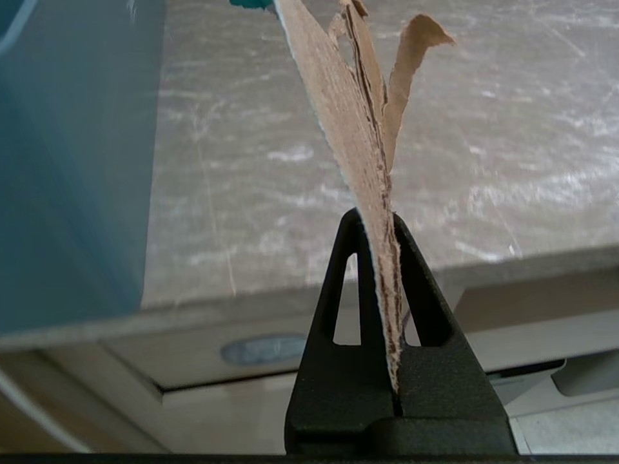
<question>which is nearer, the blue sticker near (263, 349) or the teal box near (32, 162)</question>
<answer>The teal box</answer>
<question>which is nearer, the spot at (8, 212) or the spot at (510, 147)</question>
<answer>The spot at (8, 212)</answer>
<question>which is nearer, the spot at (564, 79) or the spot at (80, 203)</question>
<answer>The spot at (80, 203)</answer>
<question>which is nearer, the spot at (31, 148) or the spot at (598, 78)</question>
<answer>The spot at (31, 148)</answer>
